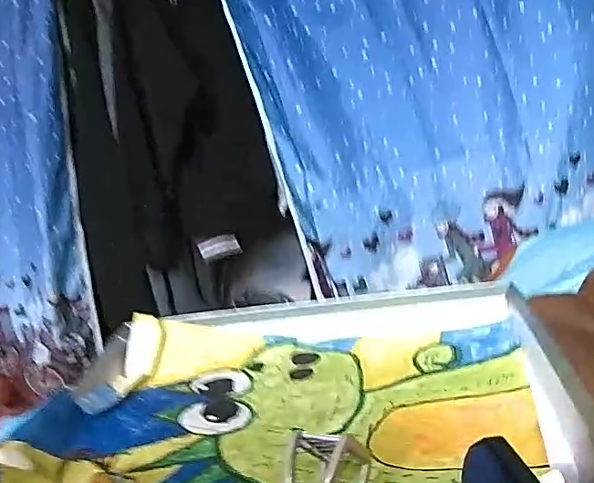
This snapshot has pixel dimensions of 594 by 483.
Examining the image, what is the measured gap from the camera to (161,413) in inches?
16.38

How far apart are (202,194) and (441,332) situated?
696 mm

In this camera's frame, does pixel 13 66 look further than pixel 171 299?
No

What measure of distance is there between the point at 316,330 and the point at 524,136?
1.944ft

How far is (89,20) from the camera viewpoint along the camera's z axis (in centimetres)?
96.7

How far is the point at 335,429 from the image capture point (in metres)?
0.366

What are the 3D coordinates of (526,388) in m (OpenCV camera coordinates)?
(0.167, 0.102, 0.370)

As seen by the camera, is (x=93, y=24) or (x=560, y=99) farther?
(x=93, y=24)

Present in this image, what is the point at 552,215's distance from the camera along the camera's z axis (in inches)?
34.40

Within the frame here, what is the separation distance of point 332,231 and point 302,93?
0.791 ft

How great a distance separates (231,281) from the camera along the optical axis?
3.905ft

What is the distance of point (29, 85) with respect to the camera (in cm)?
95.1

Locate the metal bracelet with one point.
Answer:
[317, 481]

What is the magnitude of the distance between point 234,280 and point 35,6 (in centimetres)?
70.5

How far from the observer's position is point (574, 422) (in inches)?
11.89

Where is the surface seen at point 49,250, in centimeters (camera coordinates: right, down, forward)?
(-47.4, 1.3, 100.7)

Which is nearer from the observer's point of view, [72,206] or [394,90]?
[394,90]

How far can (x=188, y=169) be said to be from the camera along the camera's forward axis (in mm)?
1034
